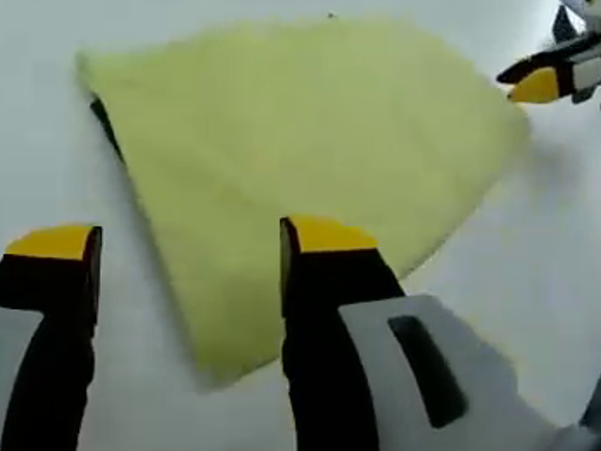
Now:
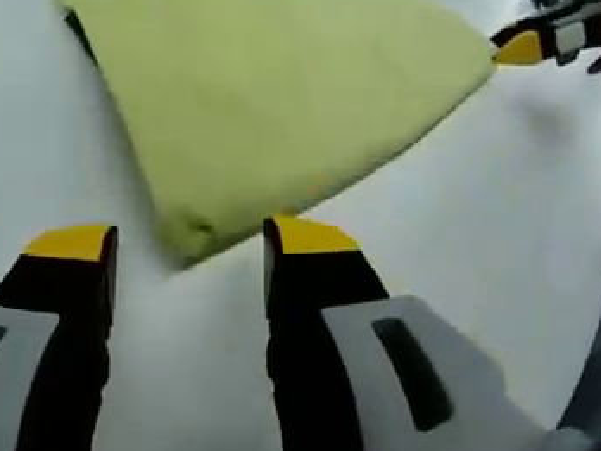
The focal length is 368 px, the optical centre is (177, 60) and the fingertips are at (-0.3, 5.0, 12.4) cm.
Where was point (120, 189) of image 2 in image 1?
[149, 300]
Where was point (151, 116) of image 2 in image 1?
[179, 218]
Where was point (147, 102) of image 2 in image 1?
[175, 201]
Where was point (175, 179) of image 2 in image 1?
[206, 296]
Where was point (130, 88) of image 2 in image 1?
[157, 186]
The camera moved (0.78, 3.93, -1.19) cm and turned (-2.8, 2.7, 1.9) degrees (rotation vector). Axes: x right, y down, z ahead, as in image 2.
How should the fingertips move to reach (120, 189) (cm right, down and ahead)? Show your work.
Match in image 1: (149, 300)
Lens distortion: too large to triangulate
Depth ≈ 14.6 cm
Right of the camera ≈ -2.4 cm
Down from the camera ≈ 5.4 cm
Offset = (right, down, depth) - fingertips = (-2.4, 5.4, 14.6) - (-0.3, 5.0, 12.4) = (-2.1, 0.4, 2.2) cm
Would closing now pinch that exact spot? no
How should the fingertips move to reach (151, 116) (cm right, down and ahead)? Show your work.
Match in image 1: (179, 218)
Lens distortion: too large to triangulate
Depth ≈ 17.1 cm
Right of the camera = (x - centre x) * depth / focal length = (151 - 177) * 17.1 / 368 = -1.2 cm
Down from the camera = (y - centre y) * depth / focal length = (116 - 60) * 17.1 / 368 = 2.6 cm
Offset = (right, down, depth) - fingertips = (-1.2, 2.6, 17.1) - (-0.3, 5.0, 12.4) = (-0.9, -2.4, 4.7) cm
Would closing now pinch that exact spot? no
